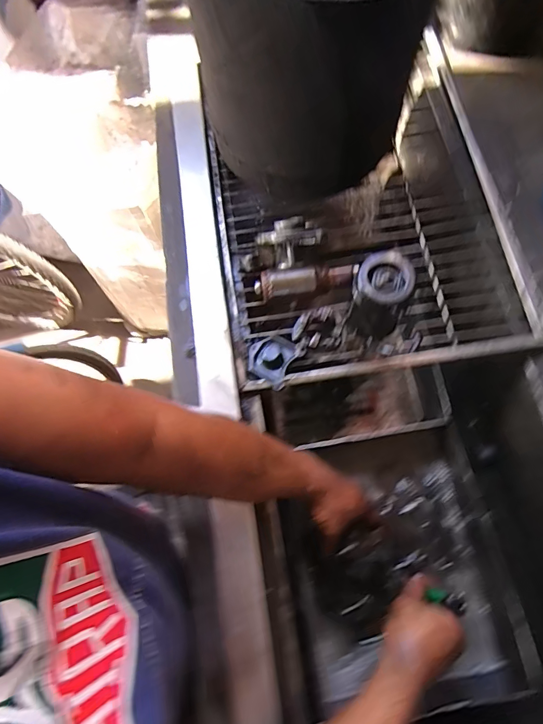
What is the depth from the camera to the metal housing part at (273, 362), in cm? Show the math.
Opposite edges: (280, 335), (257, 379)
True size across the line of sight ≈ 6.9 cm
Apparent size = √((280 - 257)² + (379 - 335)²) = 50 px
Focal length ≈ 400 px
Depth = focal length · true size / apparent size = 400 · 6.9 / 50 = 55.2 cm
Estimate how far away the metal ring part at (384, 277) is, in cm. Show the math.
Opposite edges: (354, 278), (416, 277)
True size across the line of sight ≈ 7.4 cm
Apparent size = √((416 - 354)² + (278 - 277)²) = 62 px
Depth = focal length · true size / apparent size = 400 · 7.4 / 62 = 47.7 cm
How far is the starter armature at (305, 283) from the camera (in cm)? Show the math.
Opposite edges: (253, 287), (353, 278)
True size across the line of sight ≈ 14.3 cm
Apparent size = √((353 - 253)² + (287 - 278)²) = 100 px
Depth = focal length · true size / apparent size = 400 · 14.3 / 100 = 57.2 cm
